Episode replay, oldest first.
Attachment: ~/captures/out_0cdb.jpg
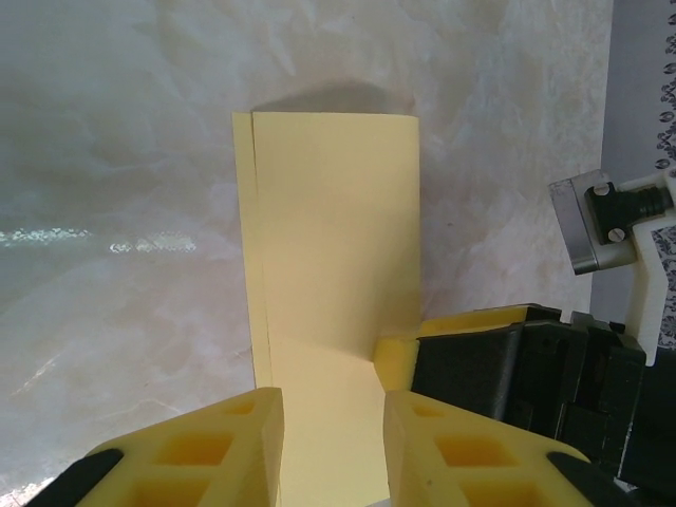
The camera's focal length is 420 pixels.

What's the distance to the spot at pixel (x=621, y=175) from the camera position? approx. 56 cm
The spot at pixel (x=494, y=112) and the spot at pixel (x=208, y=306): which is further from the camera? the spot at pixel (x=494, y=112)
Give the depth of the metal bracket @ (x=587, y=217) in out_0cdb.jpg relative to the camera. approx. 15 cm
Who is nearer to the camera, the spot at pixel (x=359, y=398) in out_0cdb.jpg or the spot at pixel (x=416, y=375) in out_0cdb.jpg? the spot at pixel (x=416, y=375) in out_0cdb.jpg
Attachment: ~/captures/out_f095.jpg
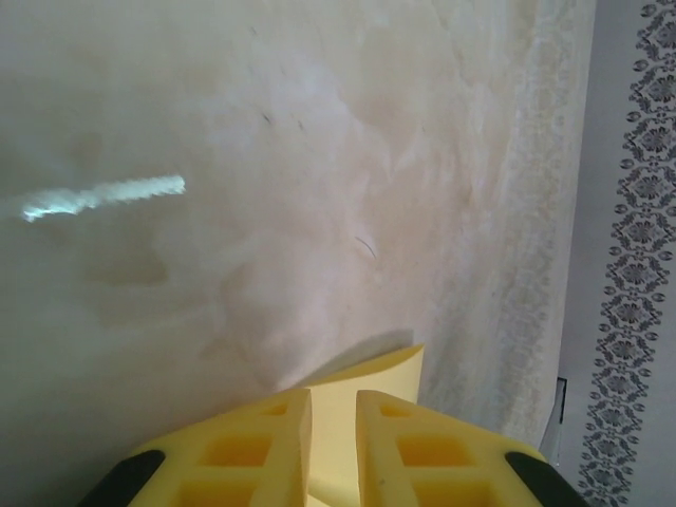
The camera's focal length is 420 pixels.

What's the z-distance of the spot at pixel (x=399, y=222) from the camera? approx. 14 cm
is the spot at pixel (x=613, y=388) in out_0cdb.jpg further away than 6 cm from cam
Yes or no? yes
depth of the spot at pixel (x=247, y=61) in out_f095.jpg approx. 8 cm
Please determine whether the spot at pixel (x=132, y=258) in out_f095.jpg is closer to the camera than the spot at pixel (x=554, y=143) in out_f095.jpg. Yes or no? yes
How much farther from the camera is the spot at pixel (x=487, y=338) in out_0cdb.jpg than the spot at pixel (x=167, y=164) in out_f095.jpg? 7 cm
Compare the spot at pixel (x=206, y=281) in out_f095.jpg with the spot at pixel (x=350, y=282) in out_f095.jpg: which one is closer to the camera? the spot at pixel (x=206, y=281) in out_f095.jpg
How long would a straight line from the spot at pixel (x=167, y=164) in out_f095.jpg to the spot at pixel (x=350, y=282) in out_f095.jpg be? approx. 6 cm
